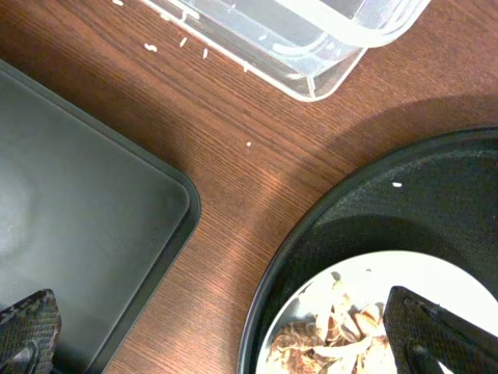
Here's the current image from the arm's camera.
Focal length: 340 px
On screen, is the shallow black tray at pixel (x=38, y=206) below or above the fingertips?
above
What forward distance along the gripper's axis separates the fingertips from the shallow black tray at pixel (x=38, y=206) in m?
0.141 m
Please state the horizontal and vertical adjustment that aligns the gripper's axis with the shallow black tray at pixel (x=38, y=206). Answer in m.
left 0.134 m and down 0.046 m
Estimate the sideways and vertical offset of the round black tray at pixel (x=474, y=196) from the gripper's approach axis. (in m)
right 0.186 m and down 0.043 m
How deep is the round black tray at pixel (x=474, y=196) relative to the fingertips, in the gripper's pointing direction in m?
0.150 m
